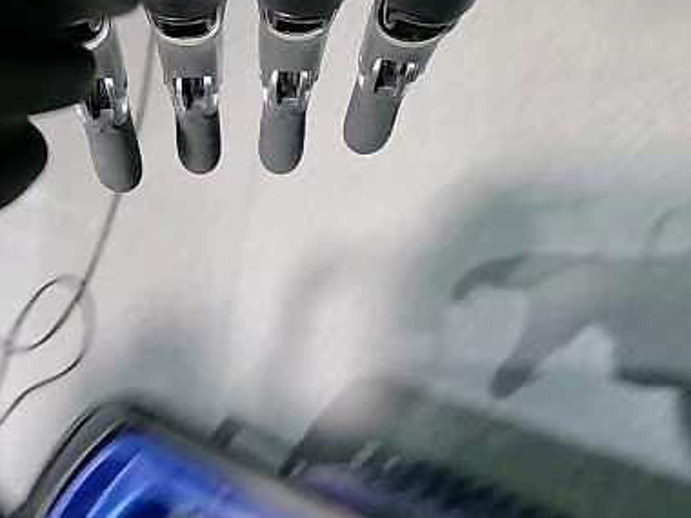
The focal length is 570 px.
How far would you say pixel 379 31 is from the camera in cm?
13.9

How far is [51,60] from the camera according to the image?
5.5cm

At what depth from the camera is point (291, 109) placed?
0.552 ft

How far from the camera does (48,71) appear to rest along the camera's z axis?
54mm

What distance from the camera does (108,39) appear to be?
4.02 inches

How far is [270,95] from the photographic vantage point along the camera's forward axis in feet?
0.533
